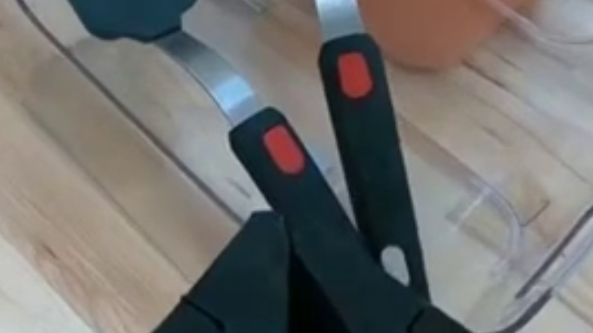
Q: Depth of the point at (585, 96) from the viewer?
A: 42.7 cm
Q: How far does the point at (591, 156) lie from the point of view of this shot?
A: 40.0 cm
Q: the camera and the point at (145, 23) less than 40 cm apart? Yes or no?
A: yes
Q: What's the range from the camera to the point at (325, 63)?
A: 31.3 cm
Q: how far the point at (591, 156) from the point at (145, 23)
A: 24.5 cm
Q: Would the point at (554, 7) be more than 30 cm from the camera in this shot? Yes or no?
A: yes
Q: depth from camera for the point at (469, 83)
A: 41.4 cm
